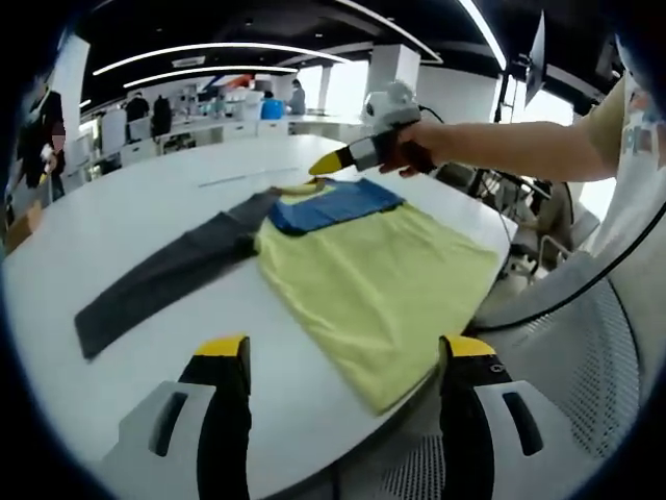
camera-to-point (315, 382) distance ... 16 centimetres.
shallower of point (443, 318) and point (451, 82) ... Point (443, 318).
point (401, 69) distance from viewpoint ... 303 centimetres.
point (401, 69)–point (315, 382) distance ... 462 centimetres.
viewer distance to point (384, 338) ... 20 centimetres.
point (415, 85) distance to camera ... 348 centimetres.
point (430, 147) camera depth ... 26 centimetres.
